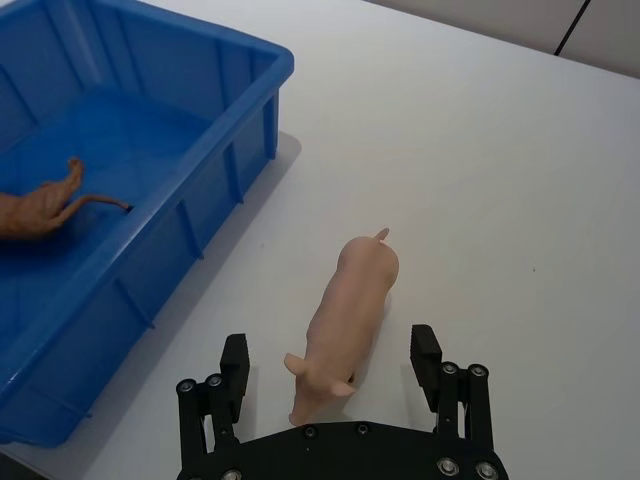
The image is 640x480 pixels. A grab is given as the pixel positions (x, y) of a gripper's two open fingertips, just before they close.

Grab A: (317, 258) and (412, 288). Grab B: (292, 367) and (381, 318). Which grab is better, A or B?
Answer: A

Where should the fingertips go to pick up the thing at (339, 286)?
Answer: [[291, 320], [389, 365]]

